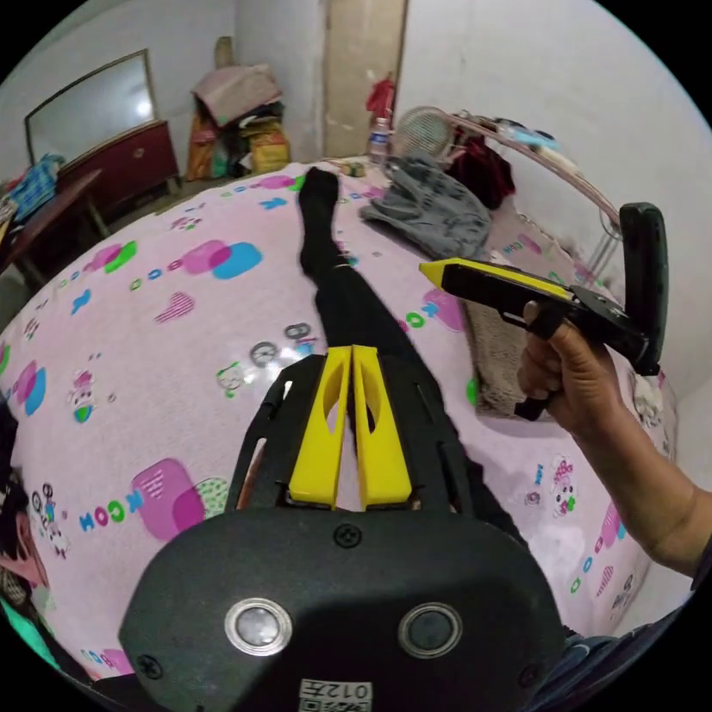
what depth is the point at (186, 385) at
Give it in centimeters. approx. 35.0 cm
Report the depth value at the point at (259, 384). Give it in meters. approx. 0.376 m
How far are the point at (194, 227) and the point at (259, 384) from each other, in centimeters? approx. 55.3 cm
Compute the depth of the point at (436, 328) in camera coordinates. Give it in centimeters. approx. 48.7 cm
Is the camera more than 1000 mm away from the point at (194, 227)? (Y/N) N
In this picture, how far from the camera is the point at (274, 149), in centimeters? approx. 171.4 cm
